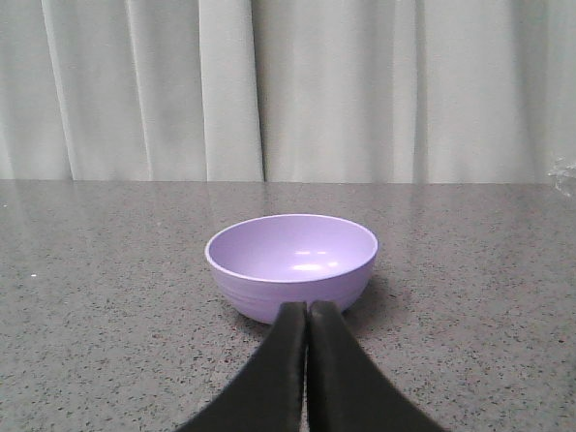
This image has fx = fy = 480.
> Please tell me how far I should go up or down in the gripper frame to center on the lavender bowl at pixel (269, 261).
4.6 inches down
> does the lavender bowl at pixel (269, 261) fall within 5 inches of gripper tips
no
